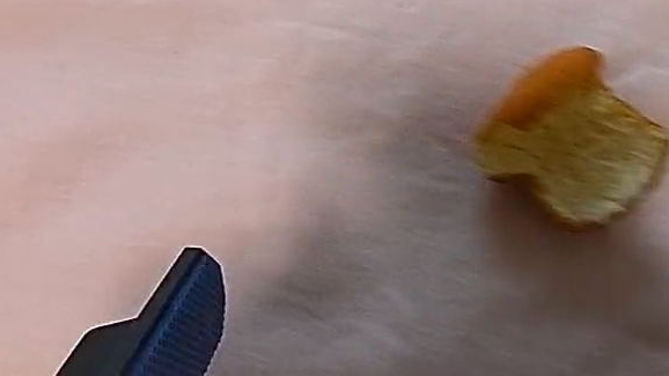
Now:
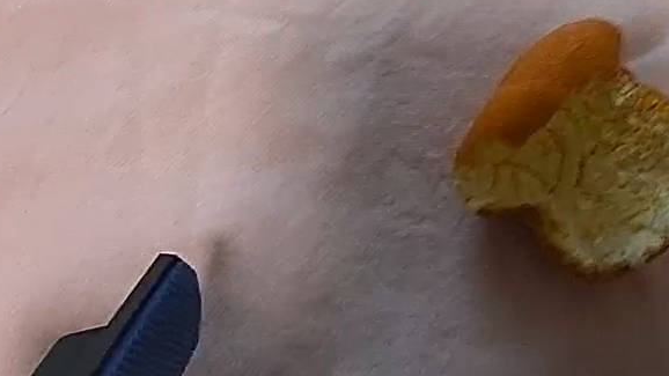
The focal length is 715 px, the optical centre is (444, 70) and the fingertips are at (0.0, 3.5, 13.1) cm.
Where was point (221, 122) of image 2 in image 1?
[303, 102]
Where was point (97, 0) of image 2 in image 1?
[204, 5]
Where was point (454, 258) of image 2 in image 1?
[470, 209]
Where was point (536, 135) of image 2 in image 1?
[535, 127]
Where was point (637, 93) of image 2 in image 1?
[611, 103]
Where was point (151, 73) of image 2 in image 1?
[247, 64]
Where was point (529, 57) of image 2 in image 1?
[532, 72]
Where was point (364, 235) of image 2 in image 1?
[405, 190]
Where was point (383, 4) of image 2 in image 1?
[427, 26]
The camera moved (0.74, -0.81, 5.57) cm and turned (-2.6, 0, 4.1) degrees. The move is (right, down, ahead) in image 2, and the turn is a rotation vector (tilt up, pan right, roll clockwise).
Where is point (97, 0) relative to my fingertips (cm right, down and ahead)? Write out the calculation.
In image 1: (204, 5)
Lens distortion: too large to triangulate
Depth ≈ 15.3 cm
Right of the camera ≈ -8.1 cm
Down from the camera ≈ -1.6 cm
Offset = (right, down, depth) - fingertips = (-8.1, -1.6, 15.3) - (0.0, 3.5, 13.1) = (-8.1, -5.1, 2.2) cm
Between the fingers? no
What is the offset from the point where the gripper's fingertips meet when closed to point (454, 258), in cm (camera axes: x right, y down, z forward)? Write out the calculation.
In image 1: (470, 209)
Lens distortion: small
Without the rotation = (470, 209) rotated by (2.6, 0, -4.1) degrees = (478, 173)
Parallax in y = 173 - 258 = -85 px
Pixels from centre = 173 - 70 = 103 px
Depth = (focal length * move down - pixels from centre * move ahead) / parallax = (715 * (-0.81) - 103 * 5.57) / (-85) = (-579.15 - 573.71) / (-85) = -1152.86 / (-85) = 13.6 cm
Right of the camera = (x - centre x) * depth / focal length = (454 - 444) * 13.6 / 715 = 0.2 cm
Down from the camera = (y - centre y) * depth / focal length = (258 - 70) * 13.6 / 715 = 3.6 cm
Offset = (right, down, depth) - fingertips = (0.2, 3.6, 13.6) - (0.0, 3.5, 13.1) = (0.2, 0.1, 0.5) cm
Between the fingers? yes
